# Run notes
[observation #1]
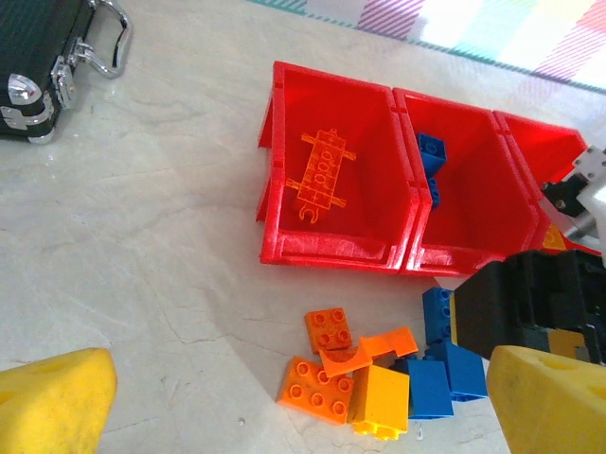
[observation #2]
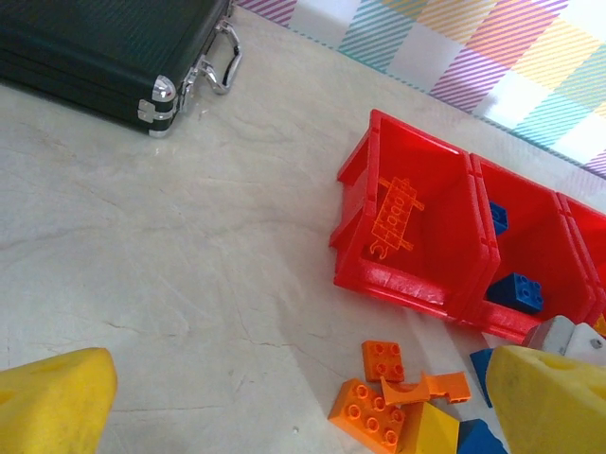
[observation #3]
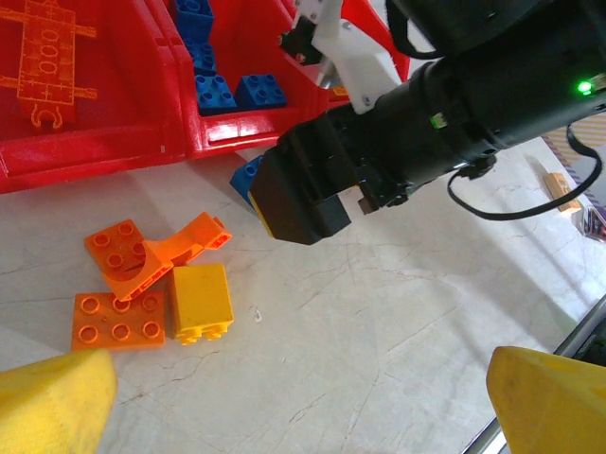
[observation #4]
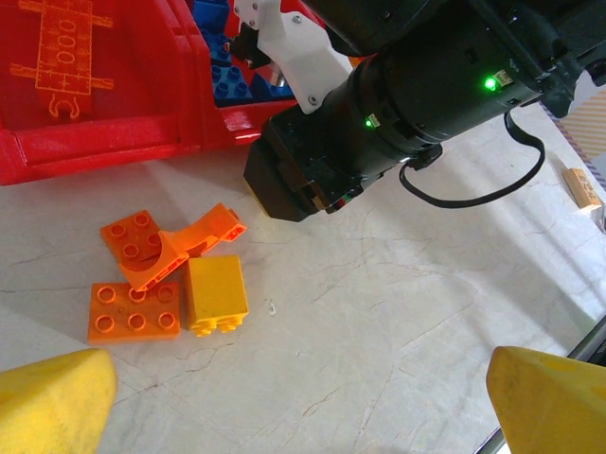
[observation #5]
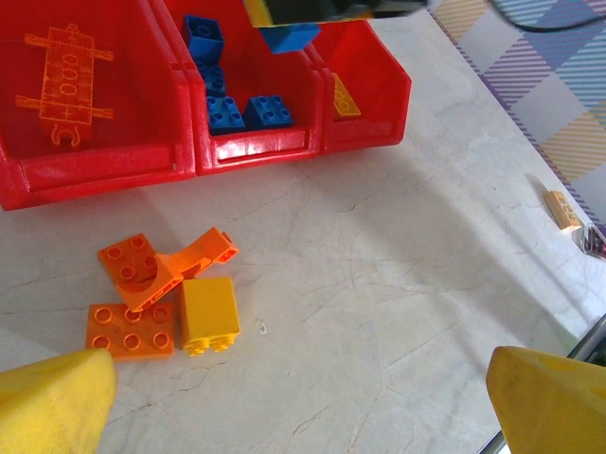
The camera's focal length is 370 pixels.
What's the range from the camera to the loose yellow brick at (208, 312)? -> 23.1 centimeters
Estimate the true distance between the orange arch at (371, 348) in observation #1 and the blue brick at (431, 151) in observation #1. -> 22.5 centimeters
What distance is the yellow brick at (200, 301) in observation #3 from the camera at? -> 22.3 centimeters
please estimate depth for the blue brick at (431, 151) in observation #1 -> 38.9 centimeters
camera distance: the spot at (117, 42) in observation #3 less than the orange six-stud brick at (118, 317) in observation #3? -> no
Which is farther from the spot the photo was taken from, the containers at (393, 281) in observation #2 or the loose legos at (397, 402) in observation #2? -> the containers
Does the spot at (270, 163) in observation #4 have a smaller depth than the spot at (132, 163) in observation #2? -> yes
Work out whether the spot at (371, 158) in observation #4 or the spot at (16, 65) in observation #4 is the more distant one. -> the spot at (16, 65) in observation #4
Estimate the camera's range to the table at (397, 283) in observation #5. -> 35.1 centimeters
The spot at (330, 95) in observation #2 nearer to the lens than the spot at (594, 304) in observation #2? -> no
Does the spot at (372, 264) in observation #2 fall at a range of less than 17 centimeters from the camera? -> no
